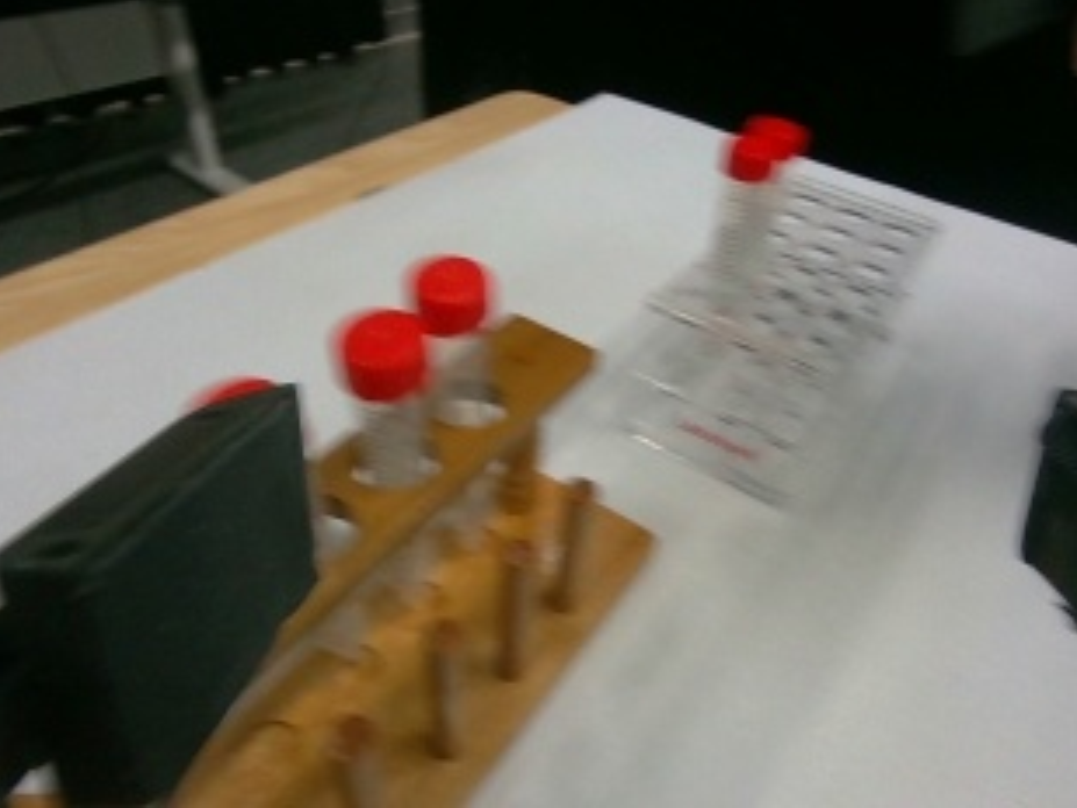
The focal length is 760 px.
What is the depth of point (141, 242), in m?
0.461
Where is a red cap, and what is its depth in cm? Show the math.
Position in the image: (451, 276)
Endpoints: (443, 256), (462, 334)
Size in pixels = sqrt((462 - 443)^2 + (334 - 256)^2) = 80 px
Actual size ≈ 2.1 cm
Distance from the camera = focal length * actual size / size in pixels = 760 * 2.1 / 80 = 19.9 cm
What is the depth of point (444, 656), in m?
0.177
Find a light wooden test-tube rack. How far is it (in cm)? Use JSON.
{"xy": [291, 754], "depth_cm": 20.7}
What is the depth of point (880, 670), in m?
0.262
